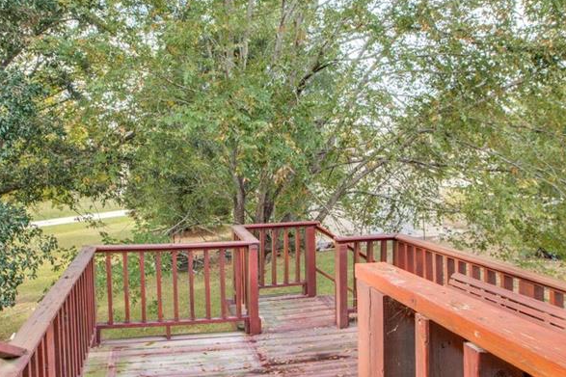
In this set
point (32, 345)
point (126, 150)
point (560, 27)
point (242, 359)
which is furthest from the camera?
point (126, 150)

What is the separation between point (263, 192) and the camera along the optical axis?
6629mm

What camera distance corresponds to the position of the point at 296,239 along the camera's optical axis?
17.4ft

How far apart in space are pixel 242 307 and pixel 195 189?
298 cm

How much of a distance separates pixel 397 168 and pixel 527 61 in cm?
219

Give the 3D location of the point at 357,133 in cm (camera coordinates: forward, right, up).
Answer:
(635, 100, 79)

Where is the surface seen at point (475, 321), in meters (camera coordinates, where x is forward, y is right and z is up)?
(0.79, 0.31, -0.21)

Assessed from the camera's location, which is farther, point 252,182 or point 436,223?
point 436,223

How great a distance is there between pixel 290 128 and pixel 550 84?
2.96 metres

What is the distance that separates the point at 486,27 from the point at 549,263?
351cm

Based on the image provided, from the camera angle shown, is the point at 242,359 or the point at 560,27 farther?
the point at 560,27

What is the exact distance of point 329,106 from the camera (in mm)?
5708

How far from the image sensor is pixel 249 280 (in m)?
4.02

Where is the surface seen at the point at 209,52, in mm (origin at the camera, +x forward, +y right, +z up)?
(5339, -923, 1693)

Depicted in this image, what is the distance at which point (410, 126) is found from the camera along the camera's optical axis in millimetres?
5887

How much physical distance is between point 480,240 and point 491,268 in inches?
135

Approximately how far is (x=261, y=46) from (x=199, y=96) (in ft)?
5.81

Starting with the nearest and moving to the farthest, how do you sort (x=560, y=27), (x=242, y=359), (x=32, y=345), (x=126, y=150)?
(x=32, y=345)
(x=242, y=359)
(x=560, y=27)
(x=126, y=150)

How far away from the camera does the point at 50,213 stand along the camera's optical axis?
8673 millimetres

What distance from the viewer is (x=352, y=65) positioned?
5961 mm

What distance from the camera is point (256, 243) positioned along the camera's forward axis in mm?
3991

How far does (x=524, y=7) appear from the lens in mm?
5331
